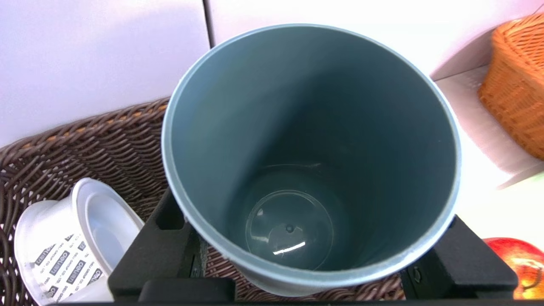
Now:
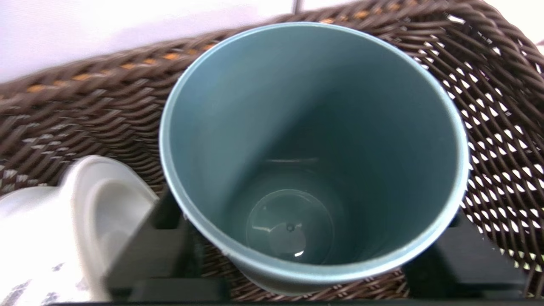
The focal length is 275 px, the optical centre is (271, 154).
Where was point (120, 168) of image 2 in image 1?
[105, 187]
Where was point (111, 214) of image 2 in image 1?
[98, 216]
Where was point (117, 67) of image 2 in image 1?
[105, 122]
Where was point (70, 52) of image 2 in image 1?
[75, 115]
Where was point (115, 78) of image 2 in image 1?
[102, 129]
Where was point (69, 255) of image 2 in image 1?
[75, 231]
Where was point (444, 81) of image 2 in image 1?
hidden
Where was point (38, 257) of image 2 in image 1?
[57, 233]
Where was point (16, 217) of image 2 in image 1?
[43, 214]
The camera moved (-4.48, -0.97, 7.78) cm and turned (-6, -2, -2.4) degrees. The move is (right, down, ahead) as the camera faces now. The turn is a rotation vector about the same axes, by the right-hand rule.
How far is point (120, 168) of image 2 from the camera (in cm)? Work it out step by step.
In image 1: (105, 187)
Lens distortion: small
With the camera's turn undone = (105, 187) rotated by (6, 2, 2.4) degrees = (118, 151)
Shift in y = 151 - 168 = -17 px
Pixels from centre = 151 - 154 = -3 px
Depth = (focal length · move down - pixels from centre · move ahead) / shift = (275 · (-0.97) - (-3) · 7.78) / (-17) = (-266.75 - (-23.34)) / (-17) = -243.41 / (-17) = 14.3 cm
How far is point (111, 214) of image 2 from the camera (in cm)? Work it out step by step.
In image 1: (98, 216)
Lens distortion: small
With the camera's turn undone = (98, 216) rotated by (6, 2, 2.4) degrees = (112, 179)
Shift in y = 179 - 214 = -35 px
Pixels from centre = 179 - 154 = 25 px
Depth = (focal length · move down - pixels from centre · move ahead) / shift = (275 · (-0.97) - 25 · 7.78) / (-35) = (-266.75 - 194.5) / (-35) = -461.25 / (-35) = 13.2 cm
